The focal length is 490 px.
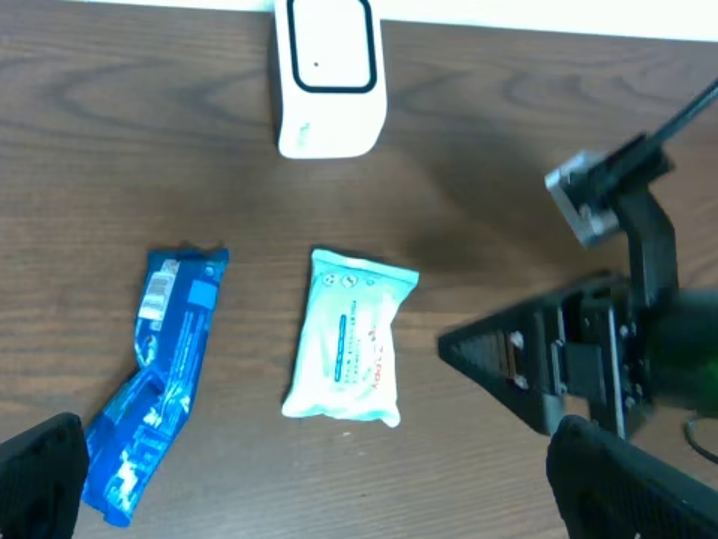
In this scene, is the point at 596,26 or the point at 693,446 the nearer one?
the point at 693,446

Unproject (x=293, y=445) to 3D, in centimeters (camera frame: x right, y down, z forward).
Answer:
(-4.9, 12.9, 35.4)

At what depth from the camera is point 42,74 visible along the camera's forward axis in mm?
381

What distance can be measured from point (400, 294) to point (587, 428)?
311 millimetres

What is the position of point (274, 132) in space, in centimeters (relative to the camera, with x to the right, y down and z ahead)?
(-7.7, -12.3, 43.3)

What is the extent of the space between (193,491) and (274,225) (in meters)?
0.211

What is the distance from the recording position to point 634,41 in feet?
2.116

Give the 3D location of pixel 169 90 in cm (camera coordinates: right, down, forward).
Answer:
(-16.7, -15.8, 41.4)

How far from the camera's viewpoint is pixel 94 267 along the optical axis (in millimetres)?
347

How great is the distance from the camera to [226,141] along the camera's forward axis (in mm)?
415

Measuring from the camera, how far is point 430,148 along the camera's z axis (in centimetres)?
48.3

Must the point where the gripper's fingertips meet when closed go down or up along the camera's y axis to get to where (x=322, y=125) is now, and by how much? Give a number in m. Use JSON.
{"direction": "up", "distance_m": 0.152}

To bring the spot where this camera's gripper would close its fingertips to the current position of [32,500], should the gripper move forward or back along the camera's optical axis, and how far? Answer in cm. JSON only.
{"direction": "back", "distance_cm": 2.0}

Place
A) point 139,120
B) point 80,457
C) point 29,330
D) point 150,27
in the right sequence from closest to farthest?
point 80,457
point 29,330
point 139,120
point 150,27

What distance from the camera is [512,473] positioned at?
40.2cm

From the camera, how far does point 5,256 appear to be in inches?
12.95

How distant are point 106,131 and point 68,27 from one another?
110 millimetres

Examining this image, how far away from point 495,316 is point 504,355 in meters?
0.020

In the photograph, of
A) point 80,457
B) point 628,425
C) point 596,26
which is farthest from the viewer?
point 596,26

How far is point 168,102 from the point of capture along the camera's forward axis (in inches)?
16.12

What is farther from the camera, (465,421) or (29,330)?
(465,421)

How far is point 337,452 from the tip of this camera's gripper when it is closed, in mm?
287

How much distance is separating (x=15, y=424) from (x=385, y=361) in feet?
0.848

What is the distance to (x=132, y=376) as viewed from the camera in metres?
0.332

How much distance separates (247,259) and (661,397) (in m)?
0.283

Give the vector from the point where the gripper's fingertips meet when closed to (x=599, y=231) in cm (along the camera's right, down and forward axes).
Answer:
(12.3, -5.2, 14.7)
